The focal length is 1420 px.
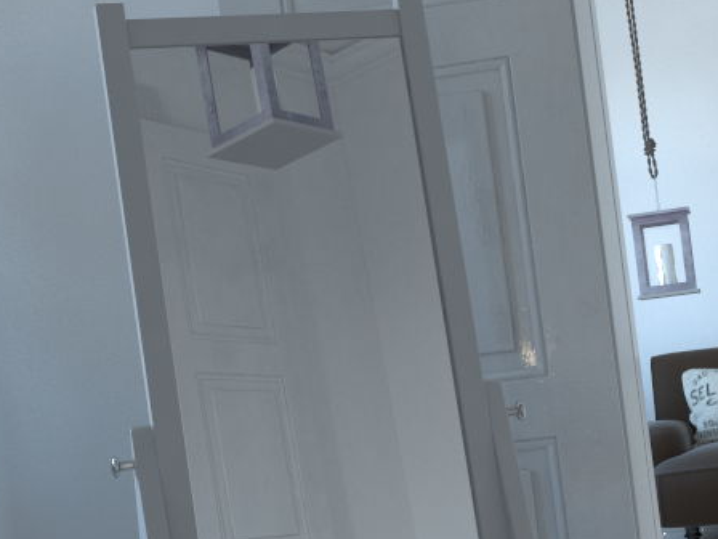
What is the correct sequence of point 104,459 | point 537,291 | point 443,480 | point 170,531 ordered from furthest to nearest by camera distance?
point 104,459
point 537,291
point 443,480
point 170,531

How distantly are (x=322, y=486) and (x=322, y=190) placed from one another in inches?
16.9

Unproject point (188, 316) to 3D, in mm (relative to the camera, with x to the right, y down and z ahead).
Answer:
(-237, 67, 1991)

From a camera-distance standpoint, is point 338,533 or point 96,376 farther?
point 96,376

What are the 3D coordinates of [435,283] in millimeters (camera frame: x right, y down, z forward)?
(113, 21, 2102)

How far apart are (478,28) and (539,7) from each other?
0.12m

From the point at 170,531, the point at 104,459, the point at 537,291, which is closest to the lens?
the point at 170,531

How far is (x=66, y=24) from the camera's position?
3.11 meters

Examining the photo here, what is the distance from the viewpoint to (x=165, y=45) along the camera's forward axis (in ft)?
6.75

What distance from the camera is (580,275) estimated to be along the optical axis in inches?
104

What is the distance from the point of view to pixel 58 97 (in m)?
3.11

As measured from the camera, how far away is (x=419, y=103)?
214 centimetres

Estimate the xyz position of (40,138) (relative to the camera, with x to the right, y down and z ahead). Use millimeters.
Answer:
(-686, -280, 3120)

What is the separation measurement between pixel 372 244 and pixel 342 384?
8.4 inches

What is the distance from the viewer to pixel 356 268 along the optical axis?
81.7 inches

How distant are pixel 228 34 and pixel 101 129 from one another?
3.46ft

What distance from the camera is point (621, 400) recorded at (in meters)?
2.70

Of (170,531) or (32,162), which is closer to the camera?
(170,531)

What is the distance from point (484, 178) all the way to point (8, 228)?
1.10m

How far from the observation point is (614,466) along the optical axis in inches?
103

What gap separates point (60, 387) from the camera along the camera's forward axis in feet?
10.1

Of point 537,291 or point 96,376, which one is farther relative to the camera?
point 96,376

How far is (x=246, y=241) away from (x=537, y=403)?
835 millimetres
